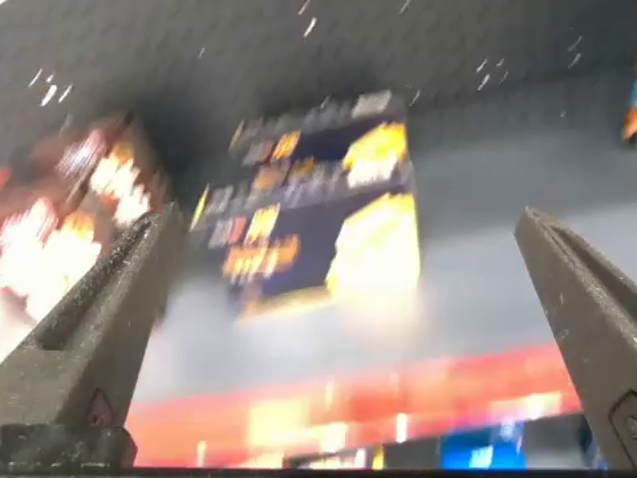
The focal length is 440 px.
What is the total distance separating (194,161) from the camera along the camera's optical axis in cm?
51.7

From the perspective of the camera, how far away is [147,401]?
1.053ft

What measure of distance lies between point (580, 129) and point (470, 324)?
0.314 m

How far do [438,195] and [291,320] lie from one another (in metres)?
0.204

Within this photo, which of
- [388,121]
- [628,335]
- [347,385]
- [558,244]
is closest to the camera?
[628,335]

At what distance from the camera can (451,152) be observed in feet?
1.676

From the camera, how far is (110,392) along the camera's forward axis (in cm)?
7.6

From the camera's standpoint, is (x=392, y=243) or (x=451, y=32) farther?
(x=451, y=32)

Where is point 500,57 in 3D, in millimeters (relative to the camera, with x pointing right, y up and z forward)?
(192, 192, 469)

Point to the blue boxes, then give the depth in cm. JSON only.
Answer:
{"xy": [313, 219], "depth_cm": 31.9}

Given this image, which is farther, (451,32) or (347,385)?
(451,32)

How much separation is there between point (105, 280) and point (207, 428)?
0.814ft

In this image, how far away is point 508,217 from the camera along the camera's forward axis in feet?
1.335

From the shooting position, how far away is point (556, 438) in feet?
2.025

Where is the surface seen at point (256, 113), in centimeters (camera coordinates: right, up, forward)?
(-6.9, 13.9, 48.8)

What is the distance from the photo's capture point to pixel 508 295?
1.104 ft

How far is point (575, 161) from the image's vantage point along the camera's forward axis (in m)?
0.455

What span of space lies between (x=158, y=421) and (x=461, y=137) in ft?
1.399
